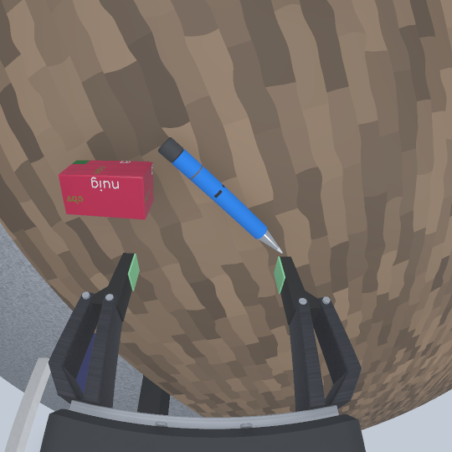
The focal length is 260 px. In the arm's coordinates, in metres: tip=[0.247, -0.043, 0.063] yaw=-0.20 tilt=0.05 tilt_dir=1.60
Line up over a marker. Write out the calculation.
Marker: pixel (216, 191)
Spot straight below the gripper: (208, 228)
Error right in the picture ≈ 0.005 m
Error up in the picture ≈ 0.040 m
Picture right, in the arm's axes = (cos(yaw), sin(yaw)) = (cos(-0.20), sin(-0.20)) = (0.980, -0.199)
Picture up, in the arm's axes = (-sin(yaw), cos(yaw)) = (0.199, 0.980)
Move = error right * picture right + error up * picture up = 0.005 * (0.980, -0.199) + 0.040 * (0.199, 0.980) = (0.013, 0.038) m
New position = tip + move = (0.247, -0.043) + (0.013, 0.038) = (0.260, -0.005) m
Length of the move = sqrt(0.013^2 + 0.038^2) = 0.040 m
Lined up before moving (within 0.02 m)? 0.040 >= 0.02, so no
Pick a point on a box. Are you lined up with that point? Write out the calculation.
Box: pixel (108, 188)
Spot straight below the gripper: (208, 228)
Error right in the picture ≈ -0.065 m
Error up in the picture ≈ 0.049 m
Picture right, in the arm's axes = (cos(yaw), sin(yaw)) = (cos(-0.20), sin(-0.20)) = (0.980, -0.199)
Picture up, in the arm's axes = (-sin(yaw), cos(yaw)) = (0.199, 0.980)
Move = error right * picture right + error up * picture up = -0.065 * (0.980, -0.199) + 0.049 * (0.199, 0.980) = (-0.054, 0.061) m
New position = tip + move = (0.247, -0.043) + (-0.054, 0.061) = (0.193, 0.018) m
Length of the move = sqrt((-0.054)^2 + 0.061^2) = 0.081 m
Lined up (within 0.02 m)? 0.081 >= 0.02, so no
